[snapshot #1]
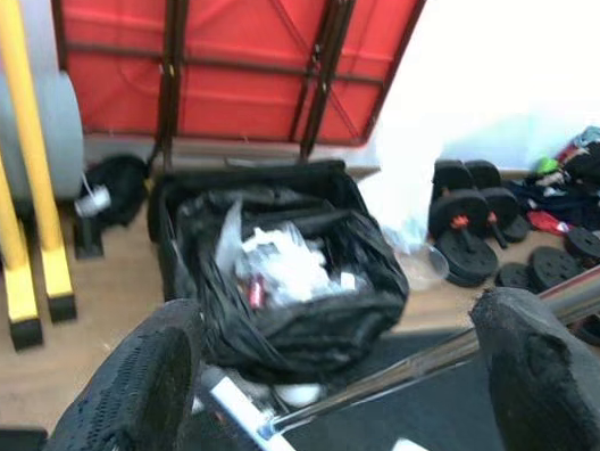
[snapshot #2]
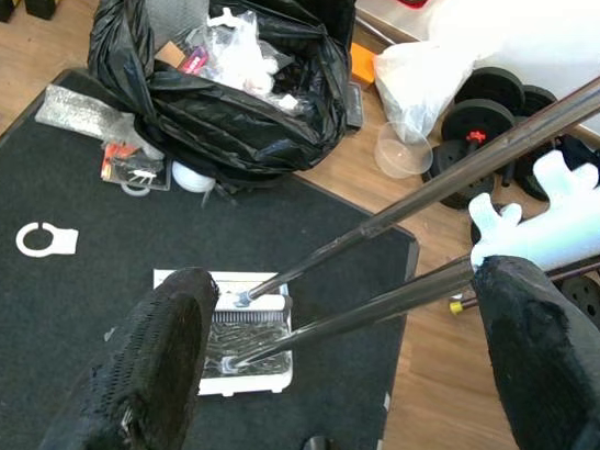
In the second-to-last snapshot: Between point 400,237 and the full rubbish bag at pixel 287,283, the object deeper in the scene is point 400,237.
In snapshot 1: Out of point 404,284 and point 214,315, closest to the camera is point 214,315.
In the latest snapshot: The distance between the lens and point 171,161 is 0.95 m.
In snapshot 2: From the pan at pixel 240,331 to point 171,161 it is 0.39 m.
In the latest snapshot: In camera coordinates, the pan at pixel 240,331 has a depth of 0.82 m.
